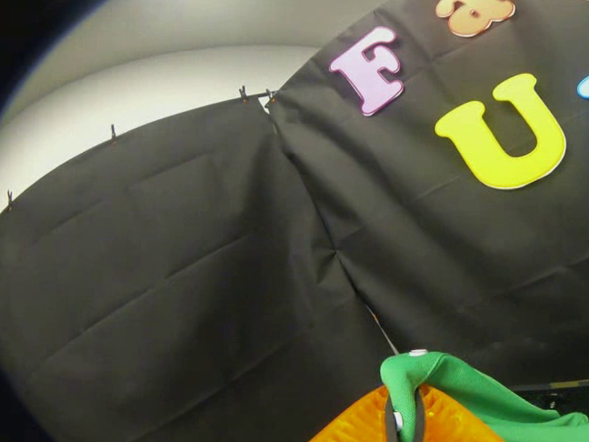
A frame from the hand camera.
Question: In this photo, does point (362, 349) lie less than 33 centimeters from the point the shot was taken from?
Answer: no

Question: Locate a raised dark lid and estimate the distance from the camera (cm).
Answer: I don't see a raised dark lid.

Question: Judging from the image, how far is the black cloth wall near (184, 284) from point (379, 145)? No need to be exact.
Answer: about 71 centimeters

